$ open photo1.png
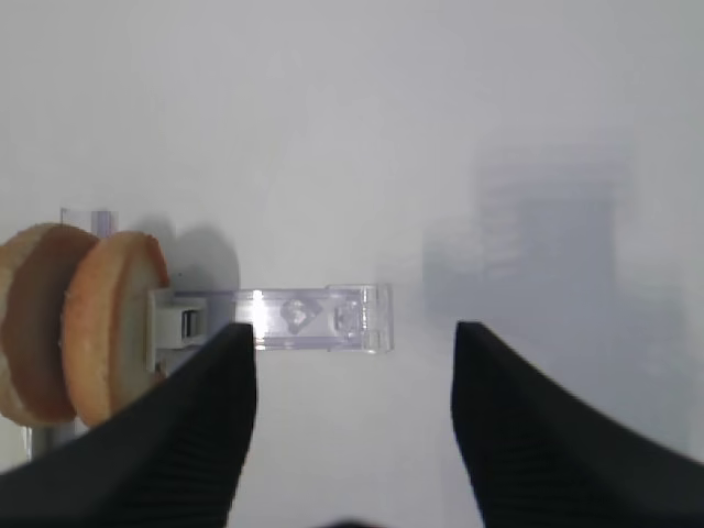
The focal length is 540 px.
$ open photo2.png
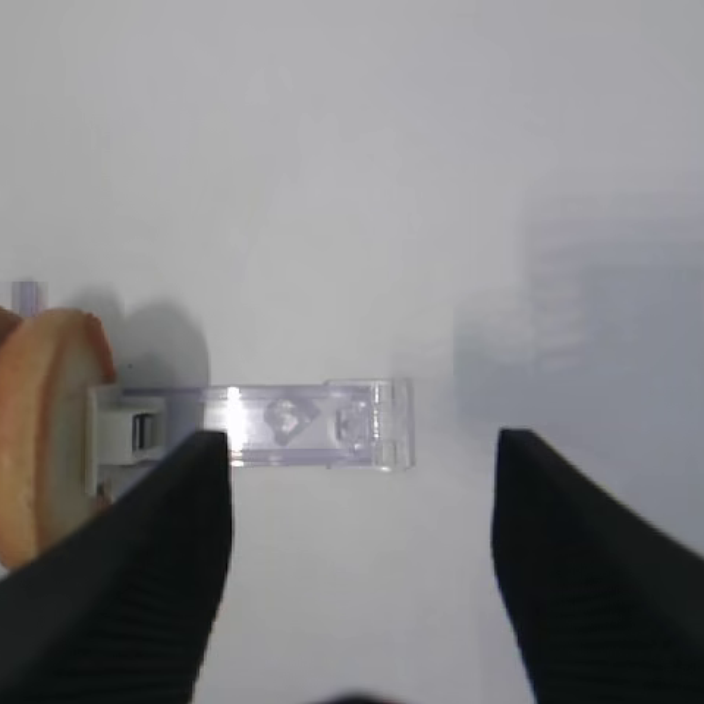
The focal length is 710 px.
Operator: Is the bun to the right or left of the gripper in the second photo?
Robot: left
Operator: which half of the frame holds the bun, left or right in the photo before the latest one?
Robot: left
